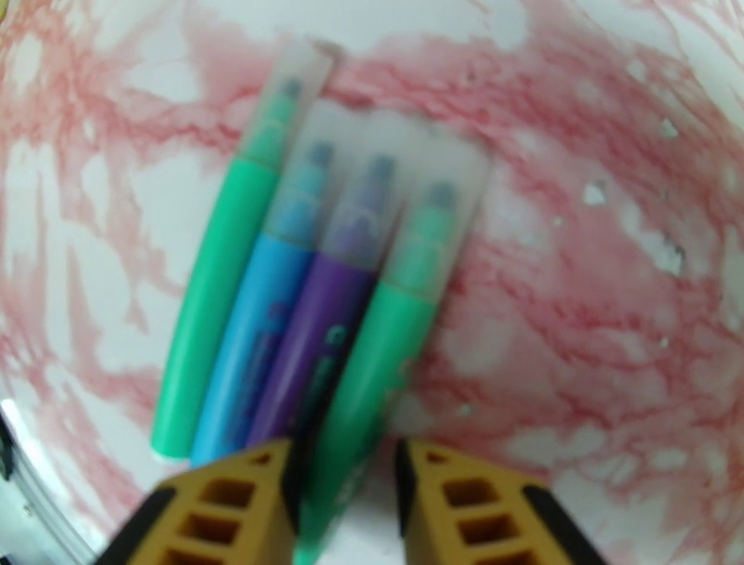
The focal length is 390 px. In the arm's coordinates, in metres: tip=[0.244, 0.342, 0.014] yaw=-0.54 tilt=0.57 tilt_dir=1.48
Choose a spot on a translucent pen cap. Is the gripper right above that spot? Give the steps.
Translucent pen cap: at (431, 227)
Where the gripper would land: (359, 460)
Gap right in the picture ≈ 0.017 m
Gap up in the picture ≈ 0.058 m
Picture right, in the arm's axes = (cos(yaw), sin(yaw)) = (cos(-0.54), sin(-0.54)) = (0.858, -0.514)
Picture up, in the arm's axes = (-sin(yaw), cos(yaw)) = (0.514, 0.858)
Move = gap right × picture right + gap up × picture up = 0.017 × (0.858, -0.514) + 0.058 × (0.514, 0.858) = (0.044, 0.041) m
New position = tip + move = (0.244, 0.342) + (0.044, 0.041) = (0.288, 0.383) m
Length of the move = √(0.044² + 0.041²) = 0.060 m
Lined up (within 0.02 m)? 0.060 ≥ 0.02, so no
